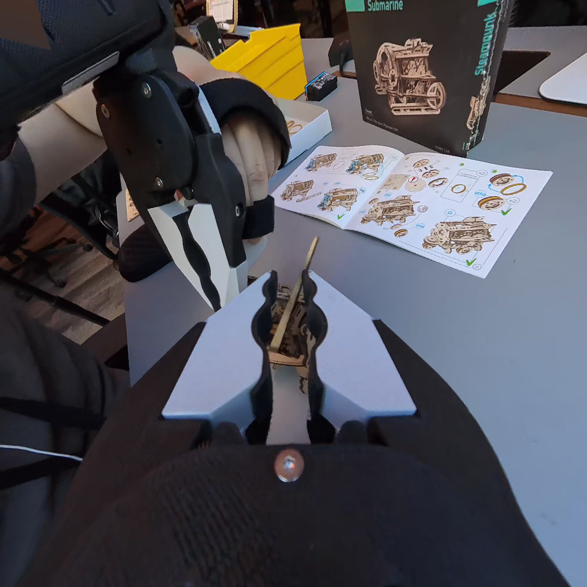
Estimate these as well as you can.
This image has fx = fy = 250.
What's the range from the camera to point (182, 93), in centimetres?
About 11.0 centimetres.
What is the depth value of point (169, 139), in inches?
The camera is 4.7 inches from point (169, 139).
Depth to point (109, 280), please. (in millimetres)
Maybe 1846 millimetres.
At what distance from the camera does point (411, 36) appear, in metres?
0.252 metres or so.
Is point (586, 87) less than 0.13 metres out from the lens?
No
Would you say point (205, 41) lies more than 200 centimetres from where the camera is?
No
